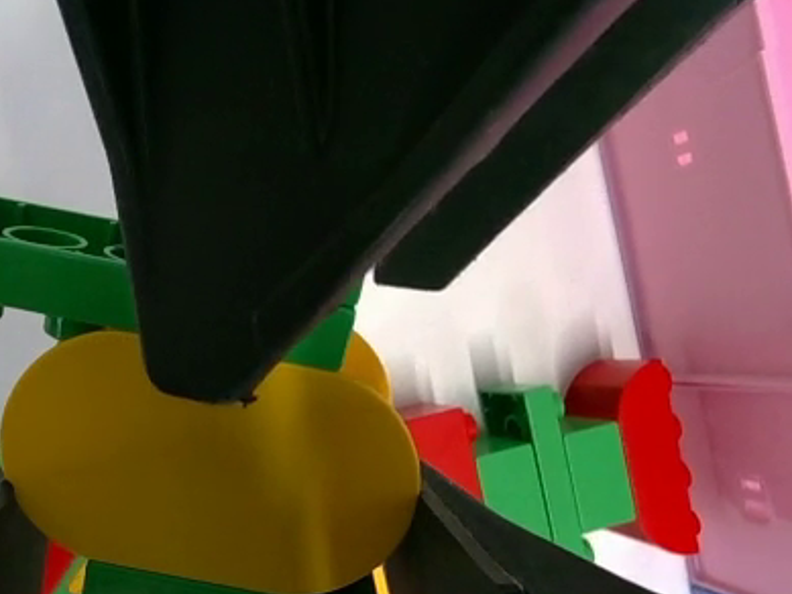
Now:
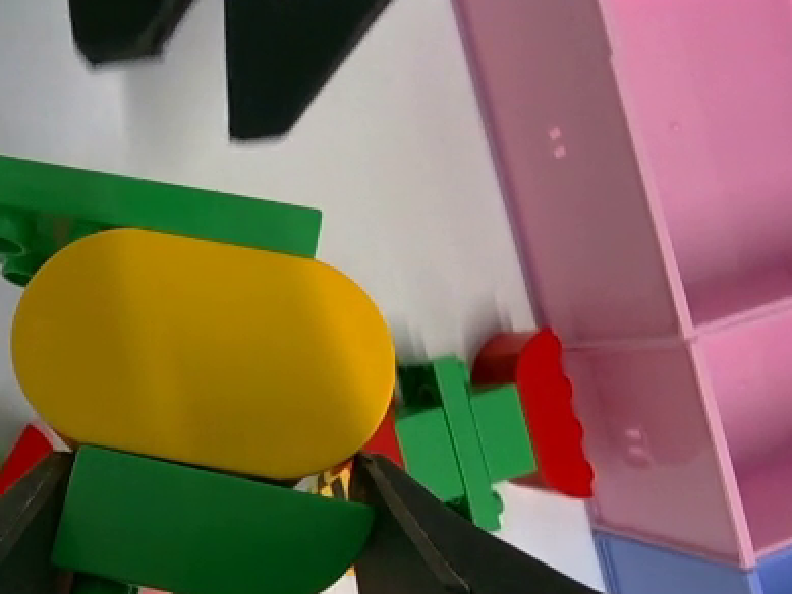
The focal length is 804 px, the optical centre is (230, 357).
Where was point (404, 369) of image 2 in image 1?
[488, 395]
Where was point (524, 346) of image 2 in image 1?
[629, 379]
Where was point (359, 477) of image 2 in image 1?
on the gripper
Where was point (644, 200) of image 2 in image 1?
[790, 220]
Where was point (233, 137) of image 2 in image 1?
moved
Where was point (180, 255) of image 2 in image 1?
hidden
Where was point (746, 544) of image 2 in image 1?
out of view
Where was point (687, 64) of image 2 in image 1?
out of view
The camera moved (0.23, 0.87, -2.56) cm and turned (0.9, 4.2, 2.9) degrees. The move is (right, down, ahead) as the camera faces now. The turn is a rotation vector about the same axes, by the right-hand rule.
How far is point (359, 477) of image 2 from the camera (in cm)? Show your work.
Match in image 1: it moves with the camera, so can't triangulate
Depth by eye ≈ 13.7 cm
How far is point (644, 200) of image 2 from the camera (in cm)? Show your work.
Match in image 1: (790, 220)
Lens distortion: too large to triangulate
Depth by eye ≈ 24.3 cm
